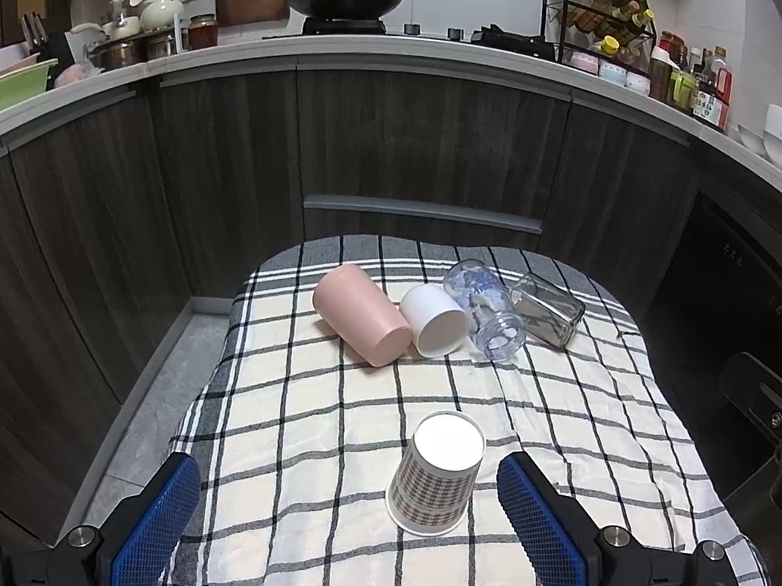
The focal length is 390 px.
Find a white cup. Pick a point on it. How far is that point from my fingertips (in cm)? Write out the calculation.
Where the fingertips would meet: at (348, 449), depth ≈ 13.1 cm
White cup: at (434, 319), depth ≈ 39.7 cm
Ahead = object depth - fingertip depth = 39.7 - 13.1 = 26.6 cm
Right of the fingertips ≈ 8.9 cm
Down from the fingertips ≈ -6.4 cm
Straight-line distance = √(ahead² + right² + down²) = √(26.6² + 8.9² + (-6.4)²) = 28.8 cm
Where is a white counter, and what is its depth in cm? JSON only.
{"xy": [353, 45], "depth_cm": 59.8}
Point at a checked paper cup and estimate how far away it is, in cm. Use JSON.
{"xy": [437, 474], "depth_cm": 24.0}
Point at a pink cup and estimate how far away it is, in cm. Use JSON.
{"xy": [361, 313], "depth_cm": 40.2}
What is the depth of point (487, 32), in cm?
68.7
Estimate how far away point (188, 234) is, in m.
0.991
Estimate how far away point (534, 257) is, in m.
0.603
